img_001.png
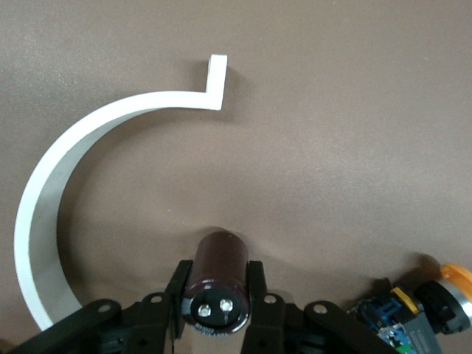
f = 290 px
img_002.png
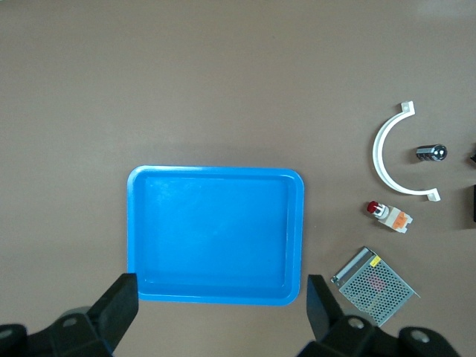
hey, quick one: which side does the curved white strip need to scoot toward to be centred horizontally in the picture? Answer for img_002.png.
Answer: Left.
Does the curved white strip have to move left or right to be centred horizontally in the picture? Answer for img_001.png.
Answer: Right.
